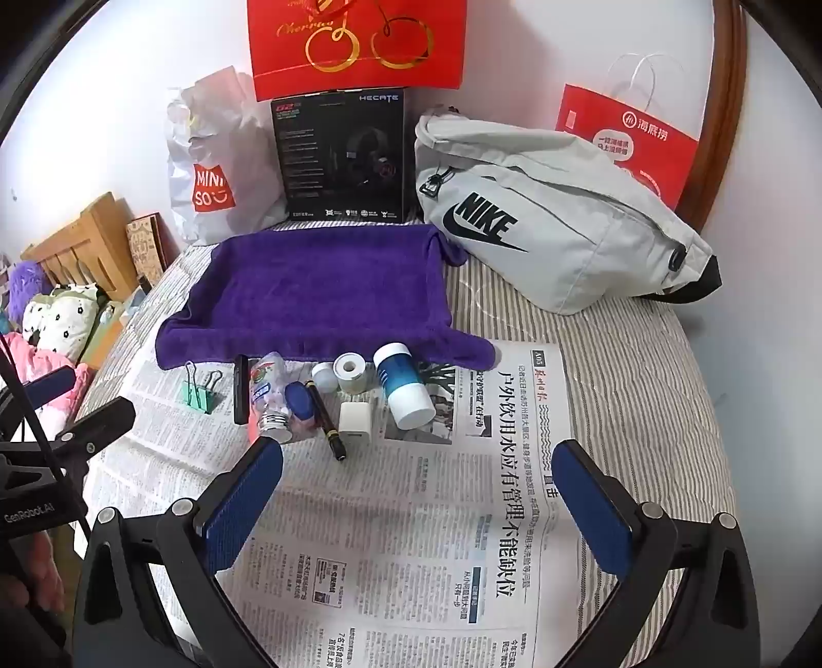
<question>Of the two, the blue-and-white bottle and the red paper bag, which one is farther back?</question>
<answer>The red paper bag is farther.</answer>
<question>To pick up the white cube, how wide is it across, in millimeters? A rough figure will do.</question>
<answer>Best guess: 28 millimeters.</answer>
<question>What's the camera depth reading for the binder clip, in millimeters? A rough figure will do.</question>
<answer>The binder clip sits about 270 millimeters away.</answer>
